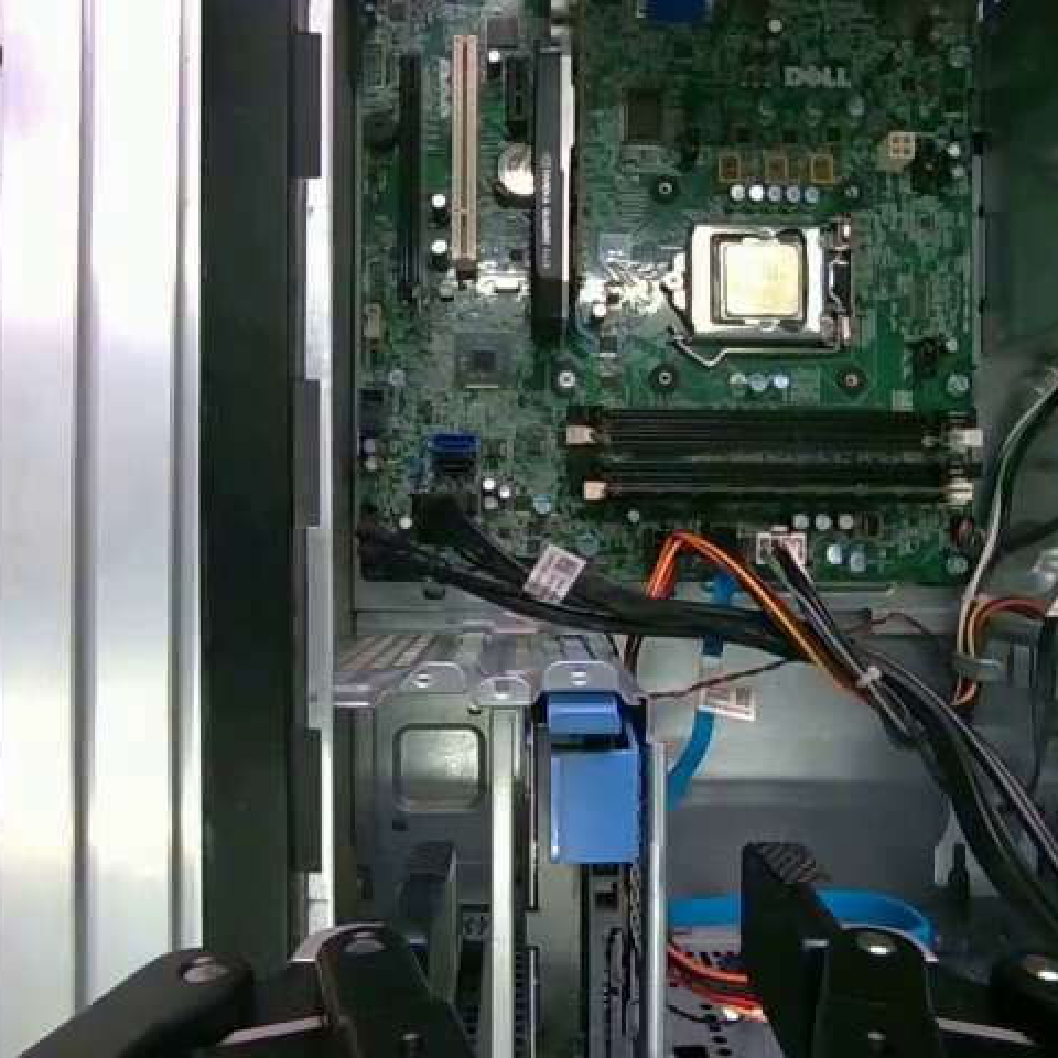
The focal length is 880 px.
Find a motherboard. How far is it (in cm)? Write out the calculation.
Location: (666, 230)
Opposite edges: (364, 292), (970, 292)
Apparent size = 970 - 364 = 606 px
Physical size: about 24.5 cm
Depth = focal length * physical size / apparent size = 880 * 24.5 / 606 = 35.6 cm
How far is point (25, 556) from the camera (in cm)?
36.0
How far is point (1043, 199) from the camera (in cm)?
32.1
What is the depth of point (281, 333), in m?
0.19
